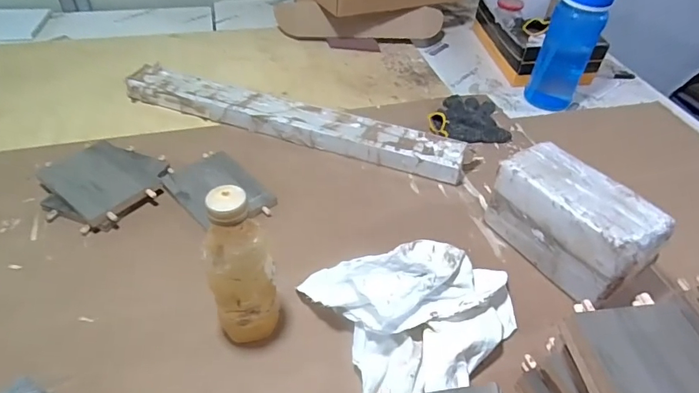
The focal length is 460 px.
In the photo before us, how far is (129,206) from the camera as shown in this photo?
0.689 metres

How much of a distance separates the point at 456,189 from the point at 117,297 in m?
0.541

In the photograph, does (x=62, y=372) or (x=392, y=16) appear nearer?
(x=62, y=372)

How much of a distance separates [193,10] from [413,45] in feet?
2.056

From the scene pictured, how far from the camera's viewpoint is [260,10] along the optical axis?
1328 millimetres

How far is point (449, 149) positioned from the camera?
80.1 centimetres

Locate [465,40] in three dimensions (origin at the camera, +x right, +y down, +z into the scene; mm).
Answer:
(317, -428, 1255)

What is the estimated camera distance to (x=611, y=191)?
0.605 m

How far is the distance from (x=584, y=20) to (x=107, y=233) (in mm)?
954

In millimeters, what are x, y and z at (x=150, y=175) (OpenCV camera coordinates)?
(-319, -34, 734)

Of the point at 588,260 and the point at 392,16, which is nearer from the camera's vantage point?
the point at 588,260

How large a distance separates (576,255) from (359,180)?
360mm

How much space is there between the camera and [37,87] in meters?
0.911

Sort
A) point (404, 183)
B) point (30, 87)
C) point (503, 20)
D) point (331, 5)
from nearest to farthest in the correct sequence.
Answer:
point (404, 183)
point (30, 87)
point (331, 5)
point (503, 20)

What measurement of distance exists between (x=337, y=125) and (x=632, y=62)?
1331 millimetres

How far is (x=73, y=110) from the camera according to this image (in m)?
0.885

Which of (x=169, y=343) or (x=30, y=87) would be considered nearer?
(x=169, y=343)

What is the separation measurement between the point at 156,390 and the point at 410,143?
53.7 centimetres

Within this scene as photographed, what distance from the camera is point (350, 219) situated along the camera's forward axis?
75.1cm

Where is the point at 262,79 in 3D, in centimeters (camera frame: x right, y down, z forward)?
(-19.7, -26.4, 103.2)

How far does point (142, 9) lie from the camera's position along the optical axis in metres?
1.245

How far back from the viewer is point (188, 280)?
2.000 feet

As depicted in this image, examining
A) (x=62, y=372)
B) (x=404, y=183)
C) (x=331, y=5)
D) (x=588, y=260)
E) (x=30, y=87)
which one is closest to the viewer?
(x=62, y=372)
